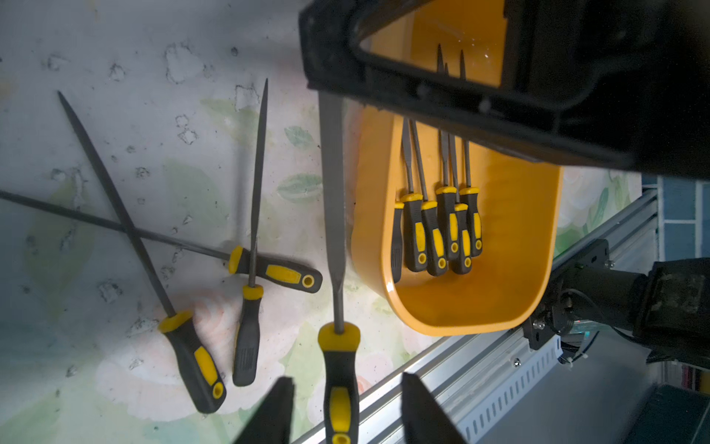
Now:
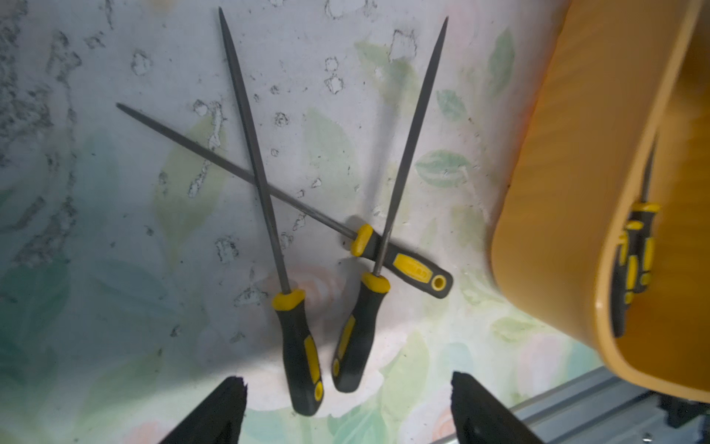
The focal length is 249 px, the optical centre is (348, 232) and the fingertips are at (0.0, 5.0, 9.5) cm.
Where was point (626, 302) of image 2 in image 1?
[465, 266]
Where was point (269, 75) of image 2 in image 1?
[123, 138]
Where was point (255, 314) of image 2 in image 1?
[150, 339]
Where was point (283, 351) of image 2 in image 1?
[178, 365]
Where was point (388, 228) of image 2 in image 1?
[253, 245]
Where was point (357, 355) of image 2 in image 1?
[246, 353]
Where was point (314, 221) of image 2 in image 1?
[188, 251]
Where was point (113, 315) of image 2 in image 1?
[1, 371]
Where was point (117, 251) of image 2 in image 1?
out of view
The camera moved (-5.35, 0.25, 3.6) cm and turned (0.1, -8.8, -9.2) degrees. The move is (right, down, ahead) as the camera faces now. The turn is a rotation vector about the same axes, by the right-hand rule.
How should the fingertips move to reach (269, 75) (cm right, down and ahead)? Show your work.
Match in image 1: (123, 138)
Lens distortion: small
With the camera's turn undone = (123, 138) rotated by (-0.1, 8.8, 9.2) degrees = (200, 121)
Parallax in x = 200 - 269 = -69 px
Pixels from centre = 200 - 348 = -148 px
Depth = (focal length * move right - pixels from centre * move ahead) / parallax = (249 * (-5.35) - (-148) * 3.6) / (-69) = (-1332.15 - (-532.8)) / (-69) = -799.35 / (-69) = 11.6 cm
Right of the camera ~ -3.7 cm
Down from the camera ~ -6.9 cm
From the fingertips = (right, down, depth) - fingertips = (-3.7, -6.9, 11.6) - (0.0, 5.0, 9.5) = (-3.7, -11.9, 2.1) cm
Between the fingers? no
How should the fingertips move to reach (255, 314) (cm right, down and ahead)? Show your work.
Match in image 1: (150, 339)
Lens distortion: small
With the camera's turn undone = (150, 339) rotated by (-0.1, 8.8, 9.2) degrees = (193, 302)
Parallax in x = 193 - 255 = -62 px
Pixels from centre = 193 - 348 = -155 px
Depth = (focal length * move right - pixels from centre * move ahead) / parallax = (249 * (-5.35) - (-155) * 3.6) / (-62) = (-1332.15 - (-558)) / (-62) = -774.15 / (-62) = 12.5 cm
Right of the camera ~ -4.7 cm
Down from the camera ~ 3.8 cm
From the fingertips = (right, down, depth) - fingertips = (-4.7, 3.8, 12.5) - (0.0, 5.0, 9.5) = (-4.7, -1.2, 3.0) cm
Between the fingers? no
